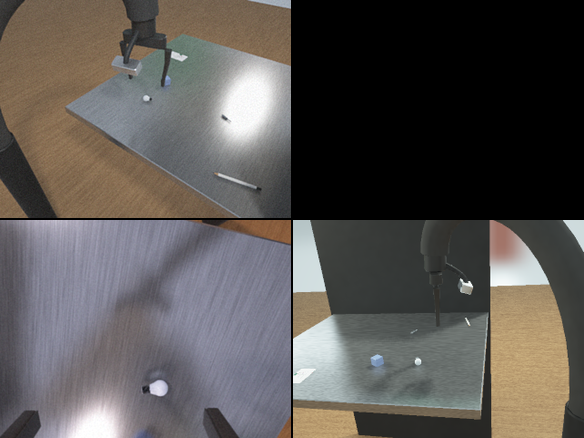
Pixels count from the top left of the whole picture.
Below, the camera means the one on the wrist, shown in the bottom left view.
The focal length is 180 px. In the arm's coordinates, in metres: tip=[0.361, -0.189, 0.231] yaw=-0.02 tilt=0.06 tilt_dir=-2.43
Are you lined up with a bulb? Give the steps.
Bulb: at (156, 388)
Spot straight below the gripper: (135, 336)
Offset right in the picture ≈ 0.028 m
Offset up in the picture ≈ -0.066 m
Picture right, in the arm's axes = (cos(yaw), sin(yaw)) = (cos(-0.02), sin(-0.02)) = (1.000, -0.020)
Picture up, in the arm's axes = (-sin(yaw), cos(yaw)) = (0.020, 1.000)
Move = offset right * picture right + offset up * picture up = 0.028 * (1.000, -0.020) + (-0.066) * (0.020, 1.000) = (0.027, -0.067) m
Target = tip + move = (0.361, -0.189) + (0.027, -0.067) = (0.388, -0.256) m
Length of the move = sqrt(0.027^2 + (-0.067)^2) = 0.072 m
Lined up (within 0.02 m)? 0.072 >= 0.02, so no
